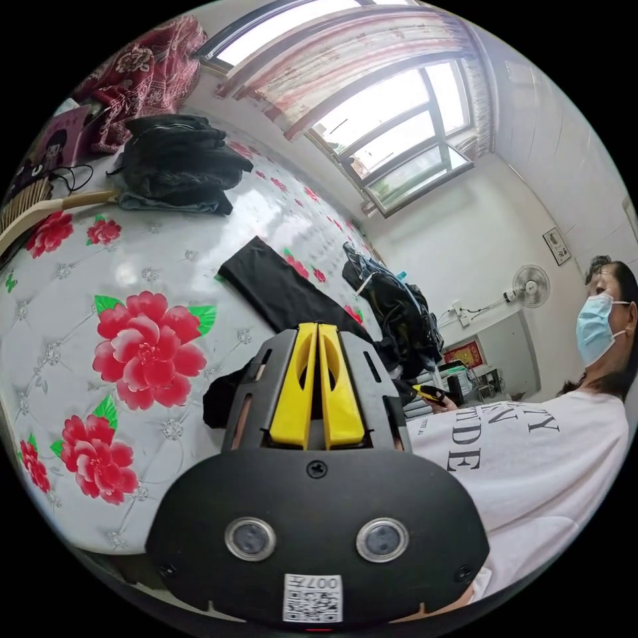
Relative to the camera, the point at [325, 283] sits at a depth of 28.8 inches.
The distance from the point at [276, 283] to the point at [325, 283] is 11.1 inches.
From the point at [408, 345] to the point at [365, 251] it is 44.1 inches.
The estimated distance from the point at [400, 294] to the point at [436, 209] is 62.7 inches.
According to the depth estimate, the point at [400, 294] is 39.3 inches from the camera.
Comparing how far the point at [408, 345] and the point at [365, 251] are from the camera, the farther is the point at [365, 251].
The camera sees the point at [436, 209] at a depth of 65.8 inches.
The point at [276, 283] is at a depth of 19.3 inches.
